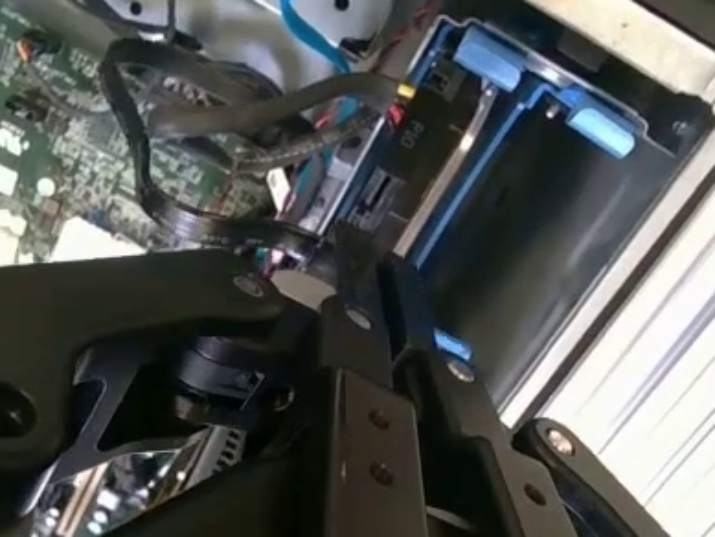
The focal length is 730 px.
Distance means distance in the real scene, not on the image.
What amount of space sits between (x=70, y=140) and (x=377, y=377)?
0.916 feet

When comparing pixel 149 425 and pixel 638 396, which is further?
pixel 638 396

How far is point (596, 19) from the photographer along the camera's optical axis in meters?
0.159

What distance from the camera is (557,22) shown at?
0.175 meters

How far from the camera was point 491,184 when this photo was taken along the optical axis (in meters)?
0.334

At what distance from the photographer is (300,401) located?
101mm

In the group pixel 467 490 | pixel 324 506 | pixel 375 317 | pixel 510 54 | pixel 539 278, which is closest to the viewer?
pixel 324 506

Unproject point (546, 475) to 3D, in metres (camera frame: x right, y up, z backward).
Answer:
(0.026, -0.029, -0.100)

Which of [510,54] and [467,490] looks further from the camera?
[510,54]

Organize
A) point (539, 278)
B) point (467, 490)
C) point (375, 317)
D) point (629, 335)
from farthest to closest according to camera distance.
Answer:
point (629, 335), point (539, 278), point (375, 317), point (467, 490)

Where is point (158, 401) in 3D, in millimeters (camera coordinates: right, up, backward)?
(-29, -20, -105)

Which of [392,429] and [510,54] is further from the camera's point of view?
[510,54]

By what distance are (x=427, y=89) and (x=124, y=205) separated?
0.676ft

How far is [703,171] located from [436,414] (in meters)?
0.100

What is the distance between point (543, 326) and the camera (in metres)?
0.207

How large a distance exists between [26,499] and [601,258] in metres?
0.160

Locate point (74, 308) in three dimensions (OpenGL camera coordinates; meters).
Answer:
(-0.035, -0.005, -0.088)

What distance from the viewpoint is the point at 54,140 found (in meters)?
0.339

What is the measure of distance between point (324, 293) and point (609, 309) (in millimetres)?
90

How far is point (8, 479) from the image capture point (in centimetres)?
6.5

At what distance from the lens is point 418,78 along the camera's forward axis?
183 mm

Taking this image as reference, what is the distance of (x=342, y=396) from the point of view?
0.094m
